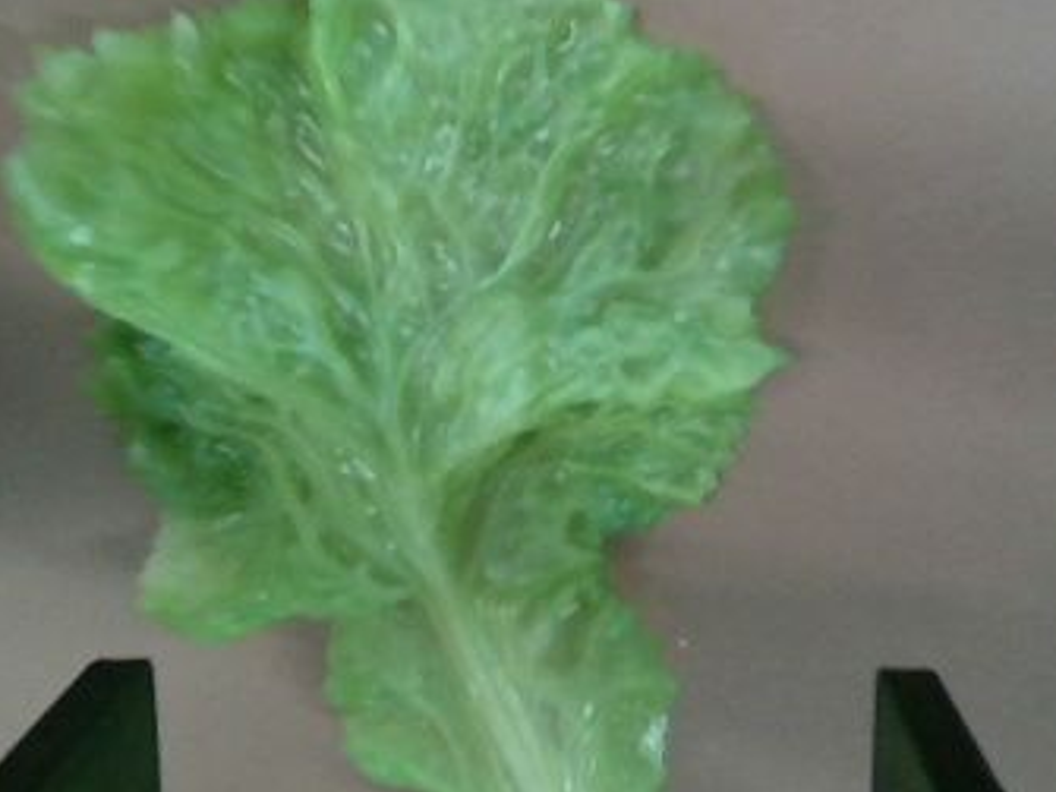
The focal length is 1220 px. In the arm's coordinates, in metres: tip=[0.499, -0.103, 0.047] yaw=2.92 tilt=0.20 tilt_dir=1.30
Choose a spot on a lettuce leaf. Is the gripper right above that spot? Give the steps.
Lettuce leaf: pixel (420, 244)
Going straight down, the gripper lands at: (538, 563)
Gap right in the picture ≈ -0.015 m
Gap up in the picture ≈ 0.054 m
Picture right, in the arm's axes = (cos(yaw), sin(yaw)) = (cos(2.92), sin(2.92)) = (-0.976, 0.220)
Picture up, in the arm's axes = (-sin(yaw), cos(yaw)) = (-0.220, -0.976)
Move = gap right × picture right + gap up × picture up = -0.015 × (-0.976, 0.220) + 0.054 × (-0.220, -0.976) = (0.003, -0.056) m
New position = tip + move = (0.499, -0.103) + (0.003, -0.056) = (0.502, -0.159) m
Length of the move = √(0.003² + (-0.056)²) = 0.056 m
Lined up (within 0.02 m)? 0.056 ≥ 0.02, so no
